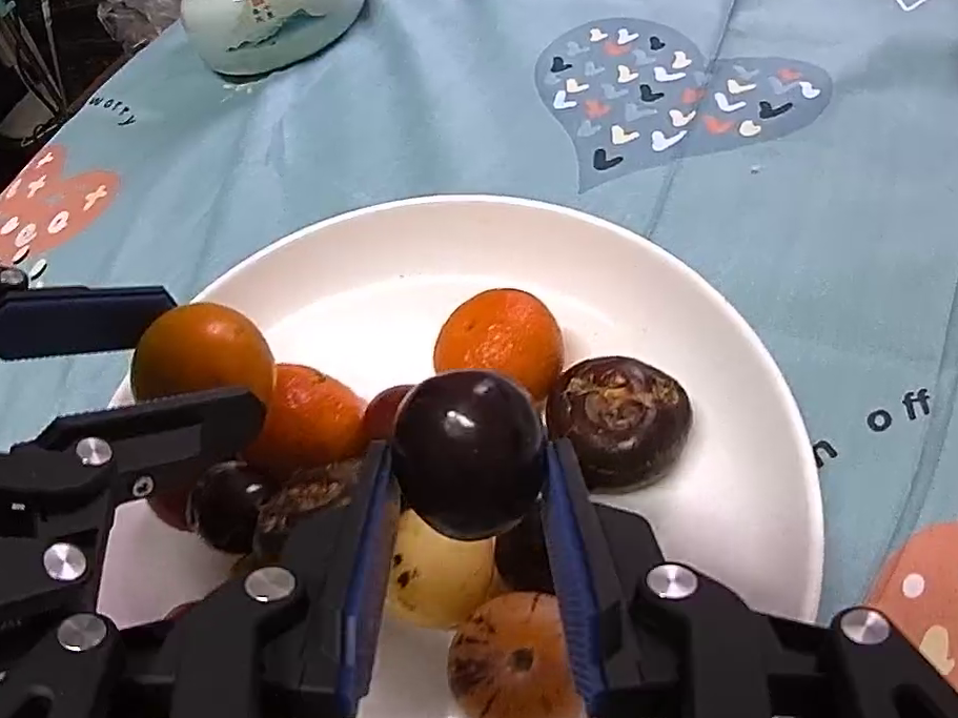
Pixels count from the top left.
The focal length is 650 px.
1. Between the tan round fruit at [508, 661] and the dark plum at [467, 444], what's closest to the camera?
the dark plum
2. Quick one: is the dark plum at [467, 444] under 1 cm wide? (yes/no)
no
